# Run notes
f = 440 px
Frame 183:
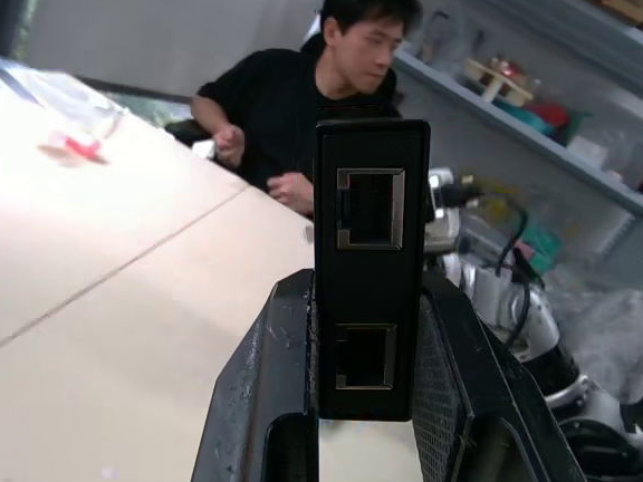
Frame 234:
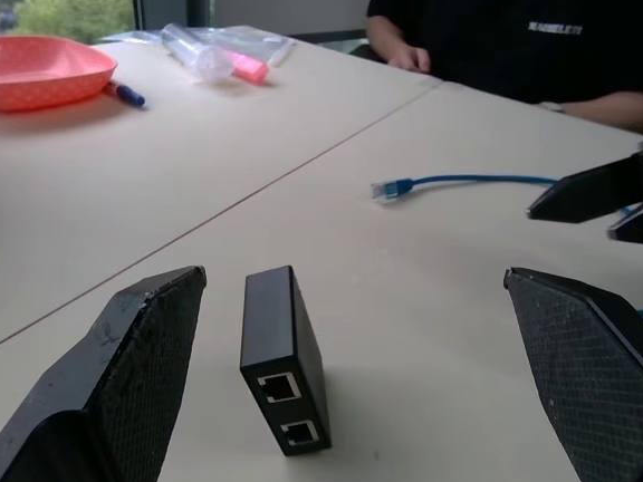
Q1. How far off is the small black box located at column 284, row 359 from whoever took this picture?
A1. Approximately 139 mm.

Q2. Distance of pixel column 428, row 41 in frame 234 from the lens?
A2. Approximately 849 mm.

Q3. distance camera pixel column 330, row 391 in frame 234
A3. Approximately 196 mm.

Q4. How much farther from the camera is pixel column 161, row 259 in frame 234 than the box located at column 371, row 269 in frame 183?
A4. 183 mm.

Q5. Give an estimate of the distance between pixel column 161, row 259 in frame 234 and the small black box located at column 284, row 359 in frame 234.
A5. Approximately 156 mm.

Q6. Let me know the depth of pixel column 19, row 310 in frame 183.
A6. Approximately 317 mm.

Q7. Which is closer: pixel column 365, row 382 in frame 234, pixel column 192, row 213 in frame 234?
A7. Pixel column 365, row 382 in frame 234.

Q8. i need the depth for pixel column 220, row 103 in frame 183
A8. Approximately 1063 mm.

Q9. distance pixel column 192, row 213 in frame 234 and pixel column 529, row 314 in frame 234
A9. Approximately 257 mm.

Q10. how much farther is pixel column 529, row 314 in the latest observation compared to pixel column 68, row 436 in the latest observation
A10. Approximately 37 mm.

